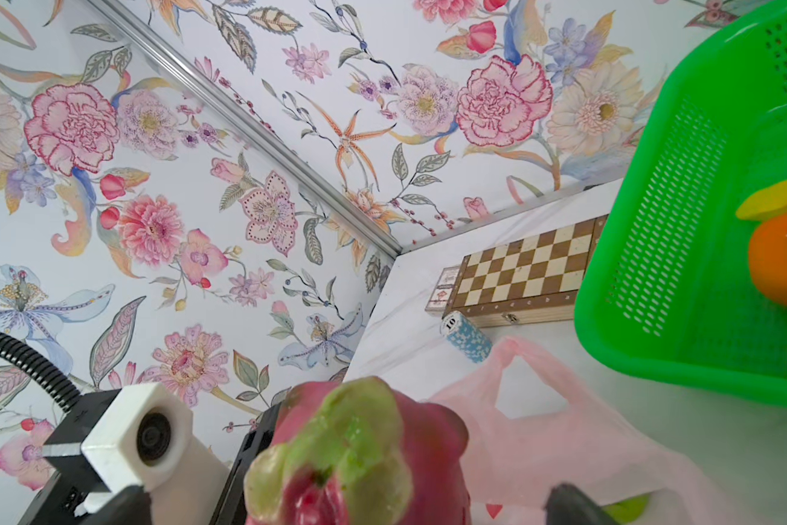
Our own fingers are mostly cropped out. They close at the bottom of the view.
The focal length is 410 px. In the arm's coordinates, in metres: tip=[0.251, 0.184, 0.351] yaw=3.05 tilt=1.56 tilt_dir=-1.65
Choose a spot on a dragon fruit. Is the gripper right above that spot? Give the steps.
Dragon fruit: at (362, 510)
Where the gripper would land: below the image
Gap right in the image ~ -0.013 m
Gap up in the image ~ 0.015 m
Image right, in the arm's axes = (cos(yaw), sin(yaw)) = (cos(3.05), sin(3.05)) = (-0.996, 0.091)
Image up, in the arm's axes = (-sin(yaw), cos(yaw)) = (-0.091, -0.996)
Move = gap right * image right + gap up * image up = -0.013 * (-0.996, 0.091) + 0.015 * (-0.091, -0.996) = (0.012, -0.016) m
New position = tip + move = (0.251, 0.184) + (0.012, -0.016) = (0.263, 0.168) m
Distance to move = sqrt(0.012**2 + (-0.016)**2) = 0.02000 m
Lined up (within 0.02 m)? 0.02000 >= 0.02, so no
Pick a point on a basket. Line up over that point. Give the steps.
Basket: at (658, 247)
Where the gripper would land: below the image
Gap right in the image ~ 0.149 m
Gap up in the image ~ 0.295 m
Image right, in the arm's axes = (cos(yaw), sin(yaw)) = (cos(3.05), sin(3.05)) = (-0.996, 0.091)
Image up, in the arm's axes = (-sin(yaw), cos(yaw)) = (-0.091, -0.996)
Move = gap right * image right + gap up * image up = 0.149 * (-0.996, 0.091) + 0.295 * (-0.091, -0.996) = (-0.175, -0.280) m
New position = tip + move = (0.251, 0.184) + (-0.175, -0.280) = (0.076, -0.096) m
Distance to move = sqrt((-0.175)**2 + (-0.280)**2) = 0.330 m
Lined up already (within 0.02 m)? 0.330 >= 0.02, so no
